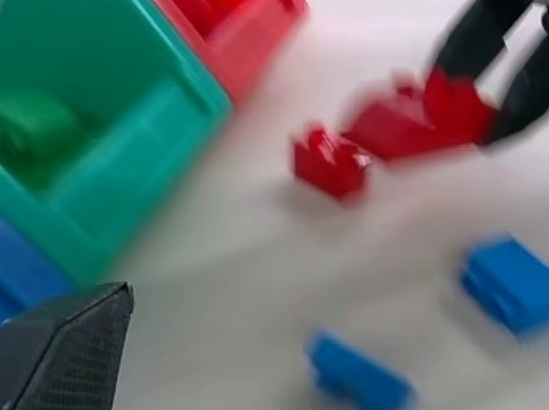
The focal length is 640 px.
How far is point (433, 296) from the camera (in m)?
0.226
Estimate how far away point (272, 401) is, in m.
0.191
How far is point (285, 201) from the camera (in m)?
0.268
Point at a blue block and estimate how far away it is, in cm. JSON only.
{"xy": [354, 378], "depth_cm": 18.7}
